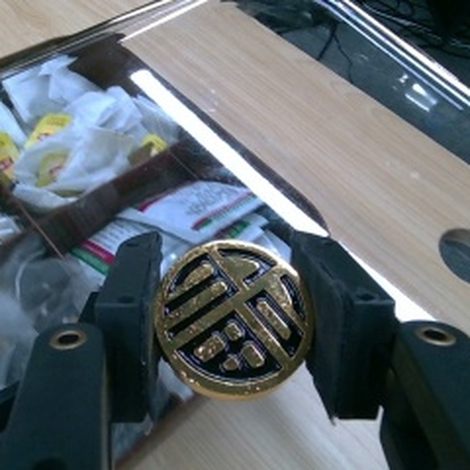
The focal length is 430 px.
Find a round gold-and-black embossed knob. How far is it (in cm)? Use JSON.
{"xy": [234, 318], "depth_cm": 8.8}
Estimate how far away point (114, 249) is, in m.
0.248
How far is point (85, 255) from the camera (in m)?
0.248
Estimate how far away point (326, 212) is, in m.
0.325
